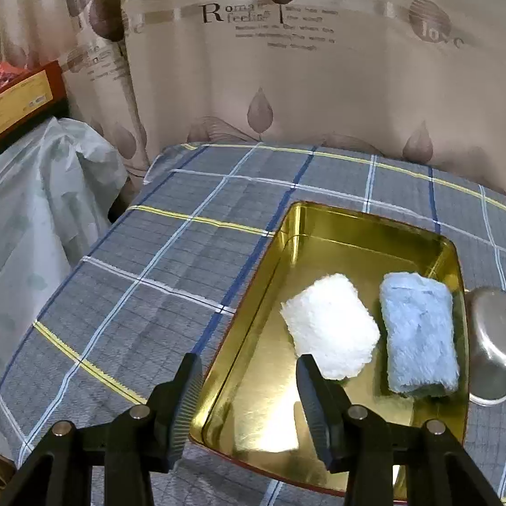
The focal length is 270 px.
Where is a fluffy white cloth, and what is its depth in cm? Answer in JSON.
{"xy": [327, 320], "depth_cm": 18.2}
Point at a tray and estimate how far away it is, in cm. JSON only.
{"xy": [248, 417], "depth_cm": 18.6}
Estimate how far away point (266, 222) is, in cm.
32.0
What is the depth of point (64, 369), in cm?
21.8
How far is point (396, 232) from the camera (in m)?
0.239
